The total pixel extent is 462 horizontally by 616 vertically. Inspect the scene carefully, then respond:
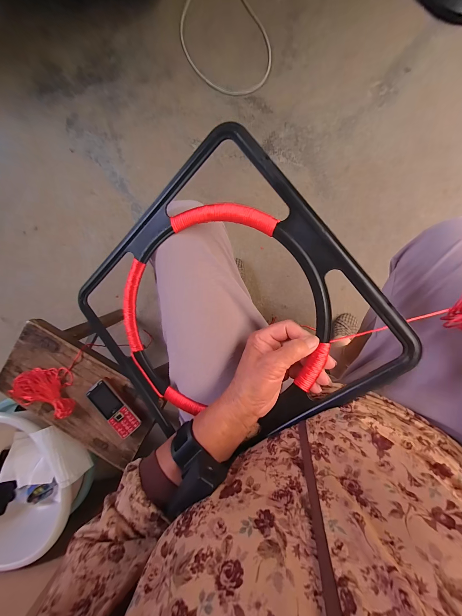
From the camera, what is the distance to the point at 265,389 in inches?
9.63

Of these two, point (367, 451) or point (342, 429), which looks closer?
point (367, 451)

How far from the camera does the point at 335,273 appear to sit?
2.582ft

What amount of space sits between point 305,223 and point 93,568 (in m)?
0.397

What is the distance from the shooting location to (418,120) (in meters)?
0.765

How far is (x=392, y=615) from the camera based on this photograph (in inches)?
5.02

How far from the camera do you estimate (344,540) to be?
15.8cm

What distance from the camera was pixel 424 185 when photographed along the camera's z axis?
2.535 ft

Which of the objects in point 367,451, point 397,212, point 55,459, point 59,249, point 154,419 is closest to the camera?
point 367,451

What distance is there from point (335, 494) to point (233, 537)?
8.4 centimetres

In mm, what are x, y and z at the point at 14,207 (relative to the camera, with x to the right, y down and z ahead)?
(-816, -380, 881)

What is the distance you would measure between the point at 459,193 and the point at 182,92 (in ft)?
3.286

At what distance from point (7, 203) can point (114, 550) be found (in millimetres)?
1138

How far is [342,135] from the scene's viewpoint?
772 millimetres

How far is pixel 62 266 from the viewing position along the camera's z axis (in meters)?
1.178

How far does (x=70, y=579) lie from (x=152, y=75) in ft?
4.153

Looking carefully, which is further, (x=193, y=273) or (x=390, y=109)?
(x=390, y=109)

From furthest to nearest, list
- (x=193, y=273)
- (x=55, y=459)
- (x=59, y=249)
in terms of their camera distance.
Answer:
(x=59, y=249) > (x=55, y=459) > (x=193, y=273)

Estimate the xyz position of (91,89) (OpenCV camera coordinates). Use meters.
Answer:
(-0.531, -0.834, 0.890)

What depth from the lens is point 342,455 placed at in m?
0.217

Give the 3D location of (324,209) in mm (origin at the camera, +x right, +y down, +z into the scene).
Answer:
(330, -347, 821)

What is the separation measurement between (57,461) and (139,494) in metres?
0.479

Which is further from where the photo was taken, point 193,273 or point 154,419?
point 154,419
